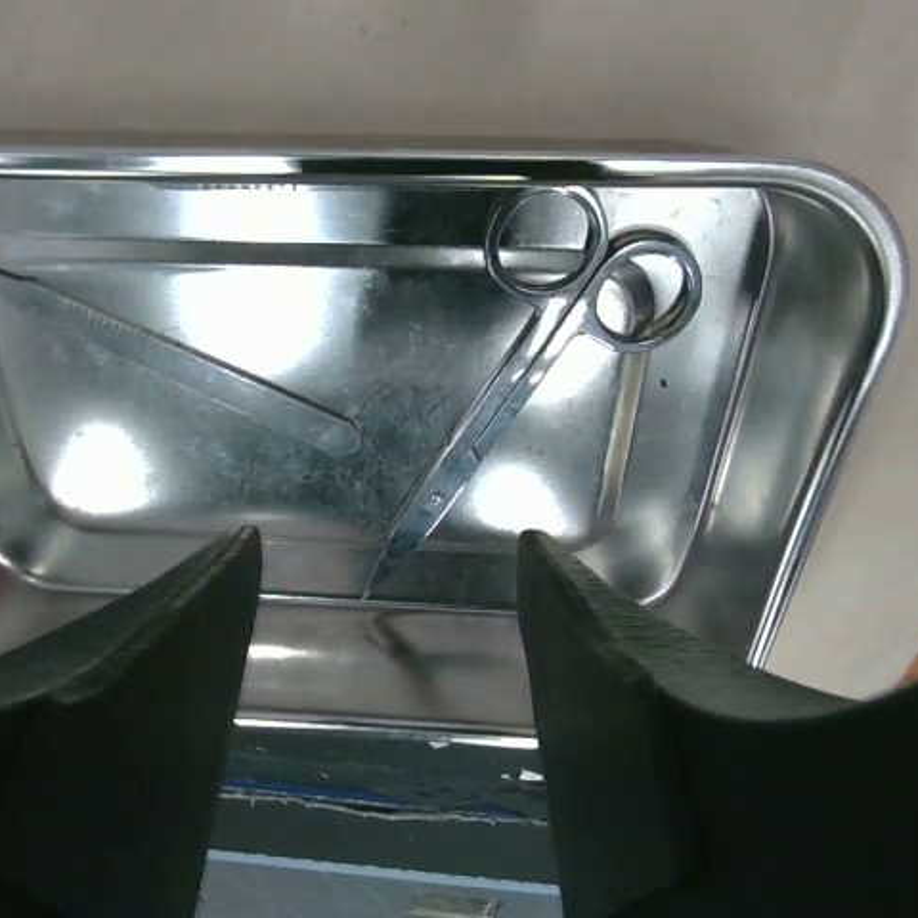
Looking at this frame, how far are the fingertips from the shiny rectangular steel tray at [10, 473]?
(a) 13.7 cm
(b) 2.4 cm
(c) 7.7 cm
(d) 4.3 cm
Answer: (a) 13.7 cm
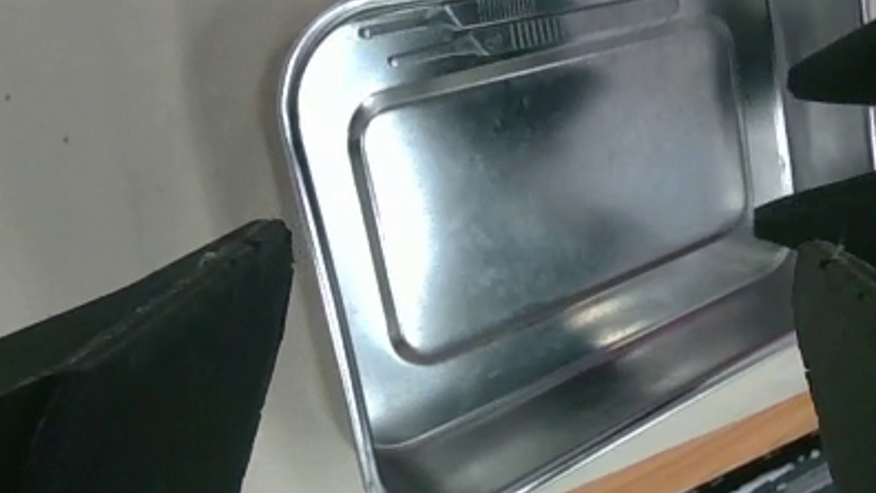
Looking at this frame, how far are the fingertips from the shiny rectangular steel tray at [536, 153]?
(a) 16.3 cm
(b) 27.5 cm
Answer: (a) 16.3 cm
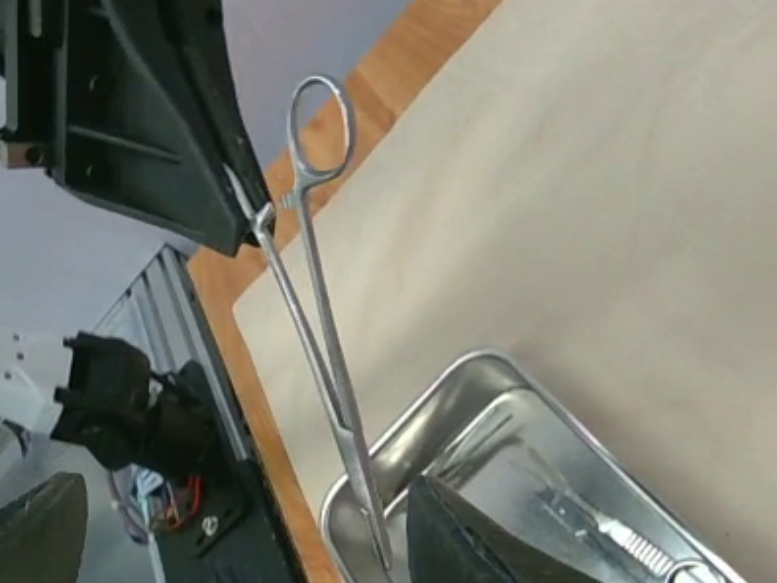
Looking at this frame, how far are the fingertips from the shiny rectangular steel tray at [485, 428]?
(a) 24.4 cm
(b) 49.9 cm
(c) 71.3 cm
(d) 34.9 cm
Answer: (d) 34.9 cm
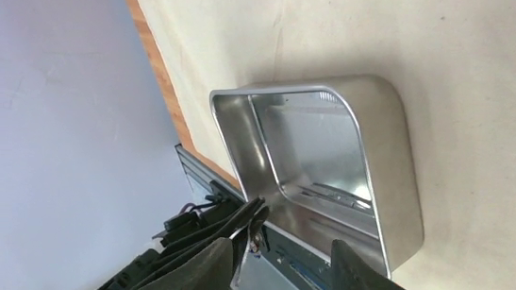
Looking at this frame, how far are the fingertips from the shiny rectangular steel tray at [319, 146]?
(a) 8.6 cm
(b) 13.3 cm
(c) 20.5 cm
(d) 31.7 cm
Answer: (c) 20.5 cm
